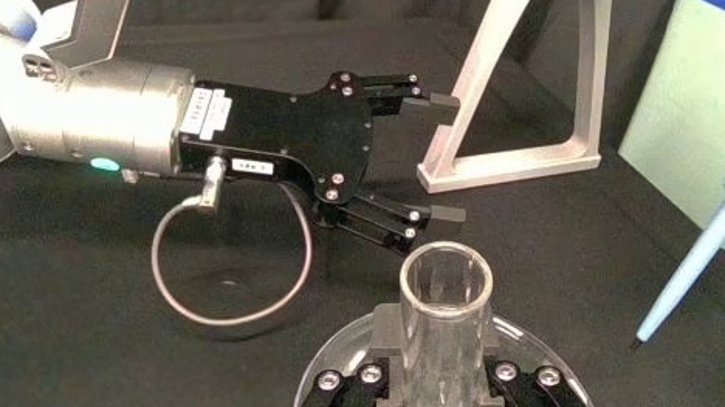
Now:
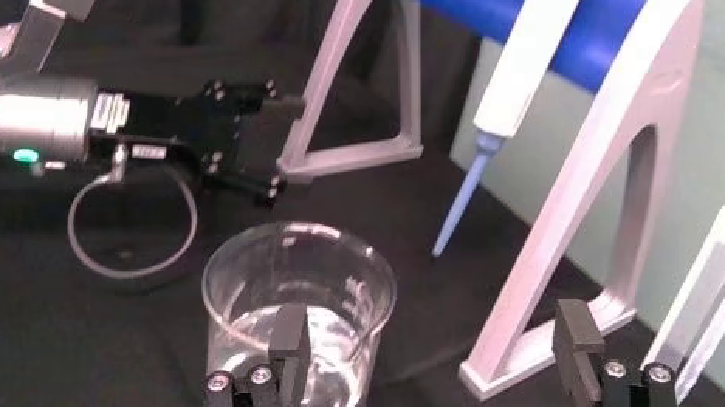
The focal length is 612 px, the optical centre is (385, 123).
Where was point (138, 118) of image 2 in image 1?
[241, 121]
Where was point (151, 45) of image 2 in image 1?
[285, 19]
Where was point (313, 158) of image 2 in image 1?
[464, 166]
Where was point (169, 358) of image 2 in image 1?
out of view
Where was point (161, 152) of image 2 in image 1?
[268, 168]
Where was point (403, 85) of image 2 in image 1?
[583, 77]
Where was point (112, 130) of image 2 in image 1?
[207, 136]
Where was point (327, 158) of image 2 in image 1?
[481, 166]
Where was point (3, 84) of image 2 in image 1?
[73, 74]
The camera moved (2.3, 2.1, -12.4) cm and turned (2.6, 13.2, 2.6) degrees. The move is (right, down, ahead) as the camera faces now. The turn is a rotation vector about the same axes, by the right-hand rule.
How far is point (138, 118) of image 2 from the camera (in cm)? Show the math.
Match in image 1: (241, 121)
Lens distortion: small
Without the rotation = (241, 121) rotated by (-2.6, -13.2, -2.6) degrees = (81, 160)
Disparity in x = 81 − 138 = -57 px
Pixels from centre = 81 − 385 = -304 px
Depth = (focal length × move right − pixels from centre × move ahead) ÷ disparity = (612 × 2.3 − (-304) × (-12.4)) ÷ (-57) = (1407.6 − 3769.6) ÷ (-57) = -2362 ÷ (-57) = 41.4 cm
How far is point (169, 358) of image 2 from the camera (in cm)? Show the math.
Match in image 1: out of view, so can't triangulate
Depth ≈ 38.9 cm
